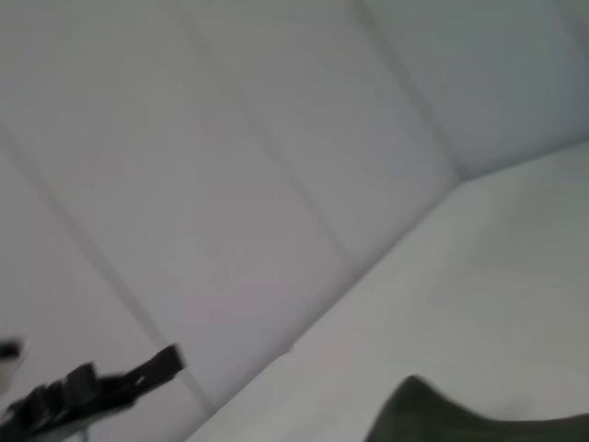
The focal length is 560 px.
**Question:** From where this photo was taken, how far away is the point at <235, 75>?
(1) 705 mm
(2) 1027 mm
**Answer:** (2) 1027 mm

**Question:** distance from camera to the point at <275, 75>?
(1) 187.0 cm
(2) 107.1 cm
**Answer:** (2) 107.1 cm

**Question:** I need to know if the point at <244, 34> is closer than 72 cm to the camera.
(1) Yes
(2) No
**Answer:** (2) No

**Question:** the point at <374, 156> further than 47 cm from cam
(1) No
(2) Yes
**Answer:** (2) Yes

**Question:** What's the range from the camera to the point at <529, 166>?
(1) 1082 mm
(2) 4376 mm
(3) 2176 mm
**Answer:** (1) 1082 mm

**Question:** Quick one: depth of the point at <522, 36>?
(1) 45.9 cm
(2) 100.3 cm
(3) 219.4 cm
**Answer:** (2) 100.3 cm

